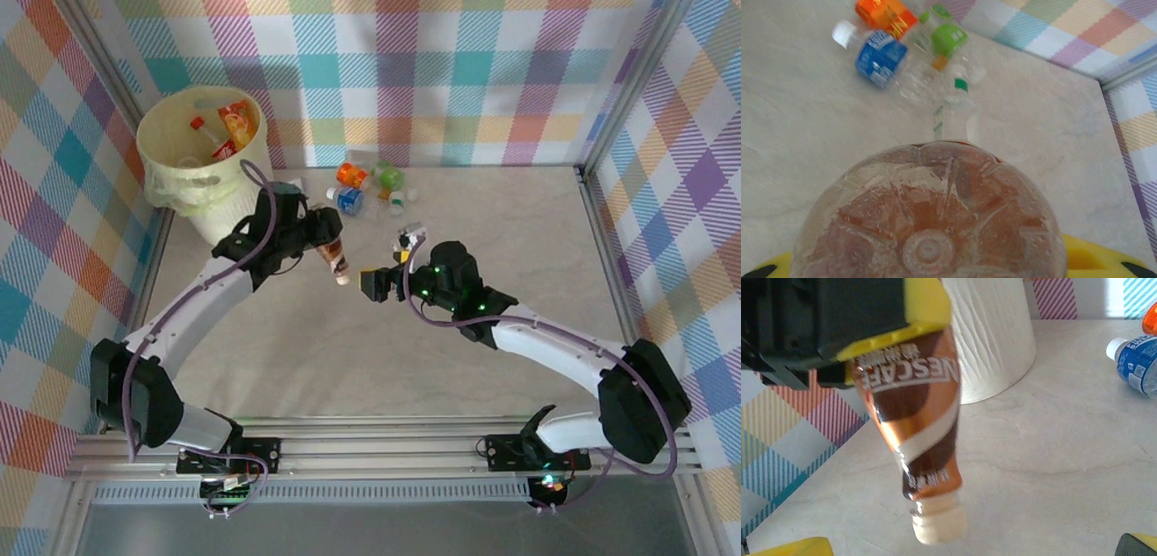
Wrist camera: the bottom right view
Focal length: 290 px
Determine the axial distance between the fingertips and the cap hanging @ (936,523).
5.7 cm
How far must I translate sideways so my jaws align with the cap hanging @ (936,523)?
2.1 cm to the left
